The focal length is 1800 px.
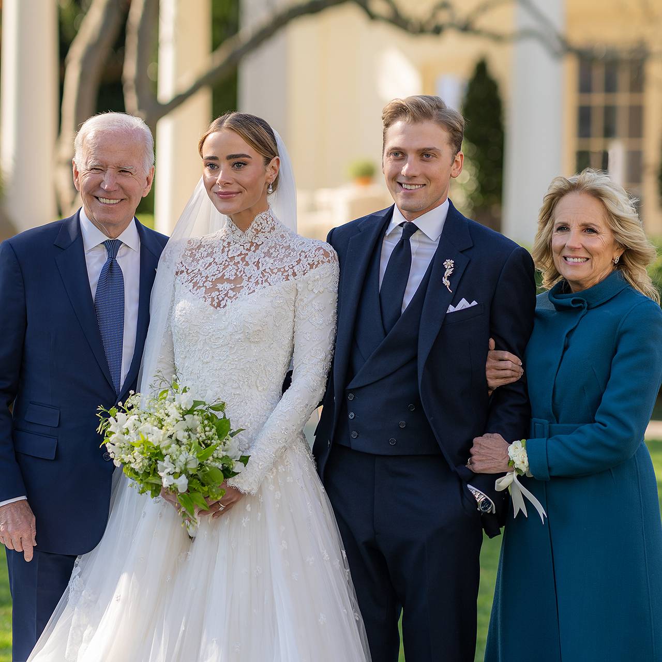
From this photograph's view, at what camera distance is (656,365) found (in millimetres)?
6621

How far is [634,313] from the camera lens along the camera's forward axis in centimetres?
668

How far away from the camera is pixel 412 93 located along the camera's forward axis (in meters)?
30.2

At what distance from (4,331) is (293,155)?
2383 cm

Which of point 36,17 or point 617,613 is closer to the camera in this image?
point 617,613

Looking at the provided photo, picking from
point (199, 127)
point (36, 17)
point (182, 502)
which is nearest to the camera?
point (182, 502)

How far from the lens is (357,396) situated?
7012mm

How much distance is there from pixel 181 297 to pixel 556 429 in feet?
5.42

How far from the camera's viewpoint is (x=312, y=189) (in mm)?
31656

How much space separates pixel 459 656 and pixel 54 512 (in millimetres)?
1711

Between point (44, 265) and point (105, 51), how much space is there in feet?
50.7

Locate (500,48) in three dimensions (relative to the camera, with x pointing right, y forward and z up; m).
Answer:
(2.99, 31.61, 4.97)

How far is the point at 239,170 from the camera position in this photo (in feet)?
23.8

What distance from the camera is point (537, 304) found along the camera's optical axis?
24.8 ft

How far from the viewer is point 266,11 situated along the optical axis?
29.1 metres

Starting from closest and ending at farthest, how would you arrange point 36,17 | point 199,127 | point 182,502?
1. point 182,502
2. point 36,17
3. point 199,127

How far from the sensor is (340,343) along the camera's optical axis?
7.11 m

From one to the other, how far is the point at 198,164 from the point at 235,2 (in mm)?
7325

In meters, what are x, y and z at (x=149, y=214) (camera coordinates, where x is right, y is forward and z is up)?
(-3.78, 37.37, 2.41)

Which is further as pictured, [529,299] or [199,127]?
[199,127]

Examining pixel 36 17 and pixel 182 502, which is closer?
pixel 182 502

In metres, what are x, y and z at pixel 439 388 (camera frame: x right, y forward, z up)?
(0.42, 6.88, -0.22)

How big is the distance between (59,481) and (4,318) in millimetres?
690
